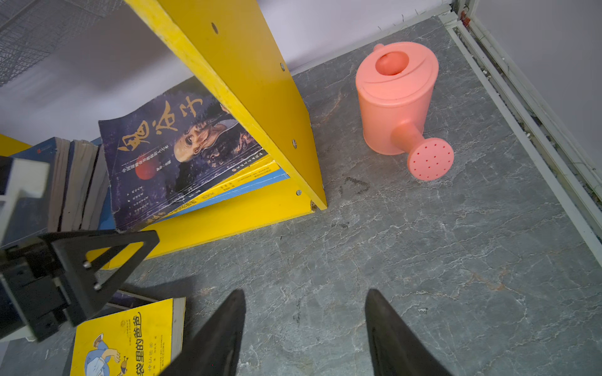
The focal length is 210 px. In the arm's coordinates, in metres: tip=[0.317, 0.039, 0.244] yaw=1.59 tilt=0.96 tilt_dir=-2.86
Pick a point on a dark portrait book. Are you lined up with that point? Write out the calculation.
Dark portrait book: at (176, 146)
Going straight down, the gripper lands at: (360, 291)
Gap right in the image ≈ -0.182 m
Gap up in the image ≈ 0.153 m
Image right, in the arm's axes = (cos(yaw), sin(yaw)) = (cos(1.59), sin(1.59)) = (-0.019, 1.000)
Image up, in the arm's axes = (-sin(yaw), cos(yaw)) = (-1.000, -0.019)
Move = gap right × image right + gap up × image up = -0.182 × (-0.019, 1.000) + 0.153 × (-1.000, -0.019) = (-0.150, -0.185) m
Target = tip + move = (0.317, 0.039) + (-0.150, -0.185) = (0.167, -0.146) m
Distance to move = √((-0.150)² + (-0.185)²) = 0.238 m
Lined up (within 0.02 m)? 0.238 ≥ 0.02, so no
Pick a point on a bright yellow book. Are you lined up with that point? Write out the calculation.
Bright yellow book: at (128, 342)
Going straight down, the gripper lands at: (360, 291)
Gap right in the image ≈ -0.362 m
Gap up in the image ≈ -0.067 m
Image right, in the arm's axes = (cos(yaw), sin(yaw)) = (cos(1.59), sin(1.59)) = (-0.019, 1.000)
Image up, in the arm's axes = (-sin(yaw), cos(yaw)) = (-1.000, -0.019)
Move = gap right × image right + gap up × image up = -0.362 × (-0.019, 1.000) + (-0.067) × (-1.000, -0.019) = (0.074, -0.361) m
Target = tip + move = (0.317, 0.039) + (0.074, -0.361) = (0.391, -0.322) m
Distance to move = √(0.074² + (-0.361)²) = 0.369 m
Lined up (within 0.02 m)? 0.369 ≥ 0.02, so no
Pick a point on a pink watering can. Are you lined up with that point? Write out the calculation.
Pink watering can: at (396, 77)
Going straight down, the gripper lands at: (360, 291)
Gap right in the image ≈ 0.081 m
Gap up in the image ≈ 0.217 m
Image right, in the arm's axes = (cos(yaw), sin(yaw)) = (cos(1.59), sin(1.59)) = (-0.019, 1.000)
Image up, in the arm's axes = (-sin(yaw), cos(yaw)) = (-1.000, -0.019)
Move = gap right × image right + gap up × image up = 0.081 × (-0.019, 1.000) + 0.217 × (-1.000, -0.019) = (-0.219, 0.077) m
Target = tip + move = (0.317, 0.039) + (-0.219, 0.077) = (0.098, 0.116) m
Distance to move = √((-0.219)² + 0.077²) = 0.232 m
Lined up (within 0.02 m)? 0.232 ≥ 0.02, so no
